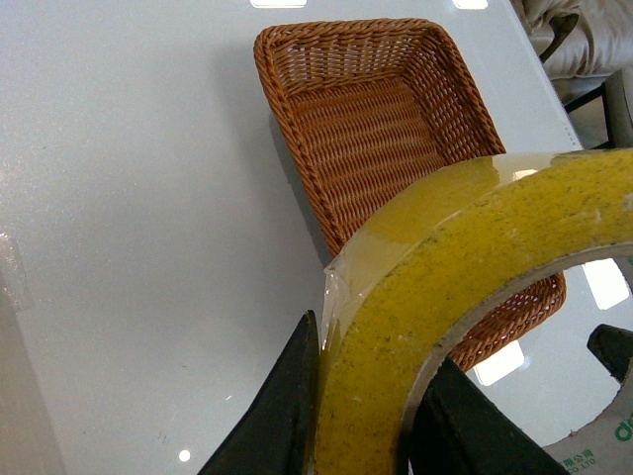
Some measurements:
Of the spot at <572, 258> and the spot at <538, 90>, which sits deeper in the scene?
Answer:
For the spot at <572, 258> versus the spot at <538, 90>, the deeper object is the spot at <538, 90>.
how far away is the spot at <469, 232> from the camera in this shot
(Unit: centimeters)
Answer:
The spot at <469, 232> is at a depth of 6.3 cm.
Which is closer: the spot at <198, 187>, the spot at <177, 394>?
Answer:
Of the spot at <198, 187> and the spot at <177, 394>, the one in front from the camera's view is the spot at <177, 394>.
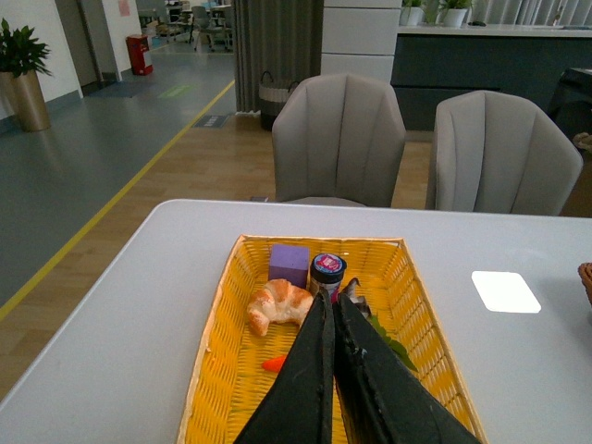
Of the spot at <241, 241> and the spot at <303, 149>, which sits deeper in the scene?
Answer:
For the spot at <241, 241> versus the spot at <303, 149>, the deeper object is the spot at <303, 149>.
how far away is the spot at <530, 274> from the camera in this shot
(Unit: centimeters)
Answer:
The spot at <530, 274> is at a depth of 65.8 cm.
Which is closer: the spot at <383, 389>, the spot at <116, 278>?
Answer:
Of the spot at <383, 389> and the spot at <116, 278>, the one in front from the camera's view is the spot at <383, 389>.
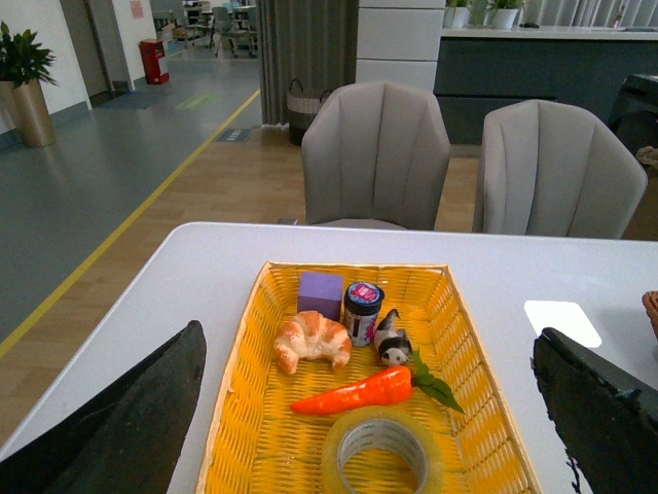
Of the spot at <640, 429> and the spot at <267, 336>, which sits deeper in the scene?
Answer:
For the spot at <640, 429> versus the spot at <267, 336>, the deeper object is the spot at <267, 336>.
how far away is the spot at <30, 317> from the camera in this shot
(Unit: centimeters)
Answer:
The spot at <30, 317> is at a depth of 165.0 cm.
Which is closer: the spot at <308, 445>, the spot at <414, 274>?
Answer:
Of the spot at <308, 445> and the spot at <414, 274>, the one in front from the camera's view is the spot at <308, 445>.
